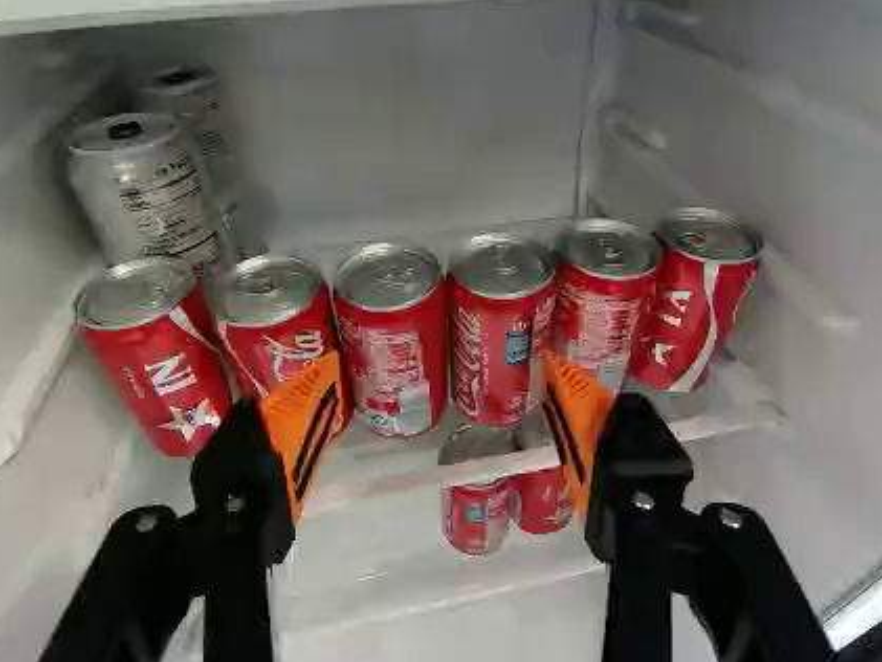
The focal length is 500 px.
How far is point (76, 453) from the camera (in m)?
0.25
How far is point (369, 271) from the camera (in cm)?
25.0
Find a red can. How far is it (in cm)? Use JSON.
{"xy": [392, 340], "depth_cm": 24.0}
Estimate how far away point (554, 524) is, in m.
0.39
